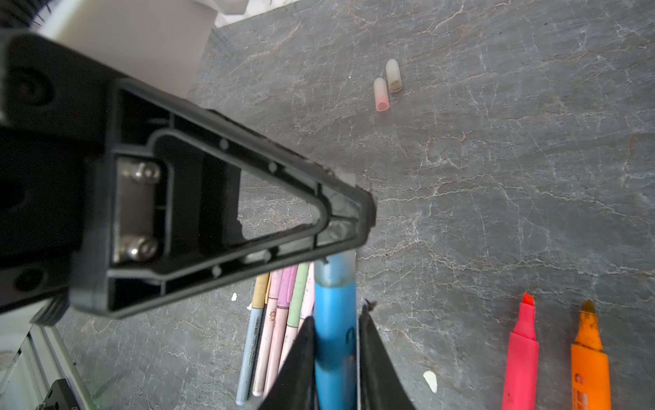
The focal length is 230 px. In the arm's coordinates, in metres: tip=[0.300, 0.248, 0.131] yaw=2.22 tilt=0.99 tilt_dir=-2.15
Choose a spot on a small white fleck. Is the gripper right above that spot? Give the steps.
Small white fleck: pixel (430, 382)
Where the gripper would land: (399, 326)
Offset right in the image ≈ 0.019 m
Offset up in the image ≈ -0.035 m
Image right, in the arm's axes = (cos(yaw), sin(yaw)) = (cos(2.22), sin(2.22)) = (-0.605, 0.797)
Image up, in the arm's axes = (-sin(yaw), cos(yaw)) = (-0.797, -0.605)
Move = offset right × image right + offset up × image up = 0.019 × (-0.605, 0.797) + (-0.035) × (-0.797, -0.605) = (0.016, 0.036) m
Target = tip + move = (0.300, 0.248) + (0.016, 0.036) = (0.316, 0.284) m
Distance to move = √(0.016² + 0.036²) = 0.039 m
Lined up (within 0.02 m)? 0.039 ≥ 0.02, so no
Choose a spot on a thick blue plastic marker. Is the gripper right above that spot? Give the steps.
Thick blue plastic marker: pixel (335, 299)
Where the gripper would land: (399, 326)
Offset right in the image ≈ 0.010 m, after correcting for the viewing angle (in raw pixels, the point is left of the landing spot)
Offset up in the image ≈ 0.010 m
Image right, in the arm's axes = (cos(yaw), sin(yaw)) = (cos(2.22), sin(2.22)) = (-0.605, 0.797)
Image up, in the arm's axes = (-sin(yaw), cos(yaw)) = (-0.797, -0.605)
Move = offset right × image right + offset up × image up = 0.010 × (-0.605, 0.797) + 0.010 × (-0.797, -0.605) = (-0.014, 0.002) m
Target = tip + move = (0.300, 0.248) + (-0.014, 0.002) = (0.286, 0.250) m
Distance to move = √((-0.014)² + 0.002²) = 0.014 m
Lined up (within 0.02 m)? 0.014 < 0.02, so yes
